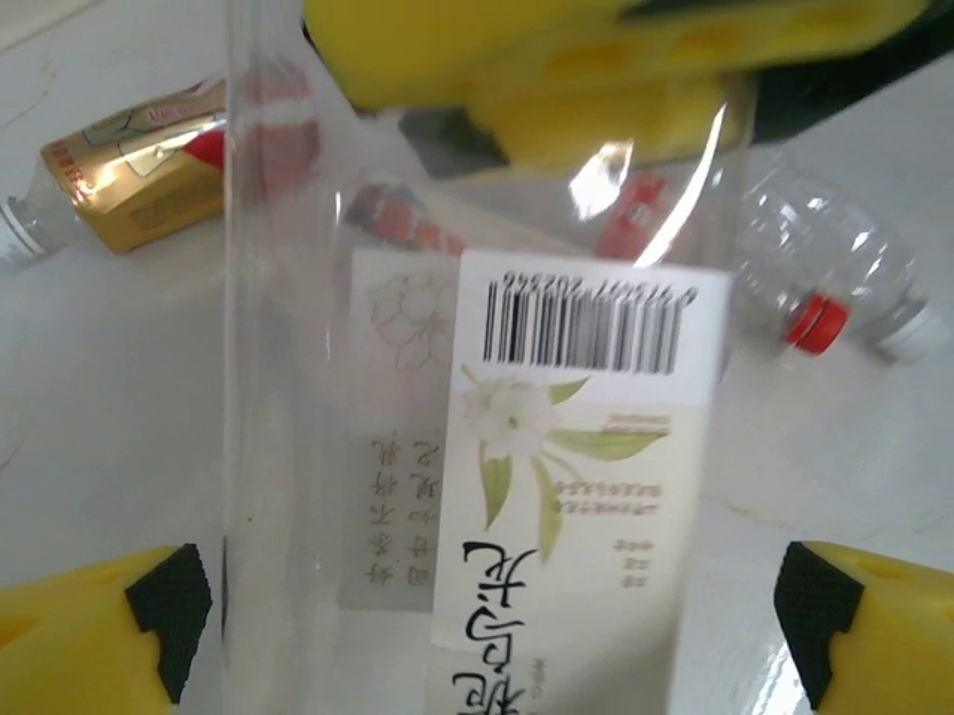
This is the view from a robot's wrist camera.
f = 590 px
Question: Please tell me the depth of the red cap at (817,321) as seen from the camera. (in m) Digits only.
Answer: 0.29

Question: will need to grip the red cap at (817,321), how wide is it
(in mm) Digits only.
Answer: 22

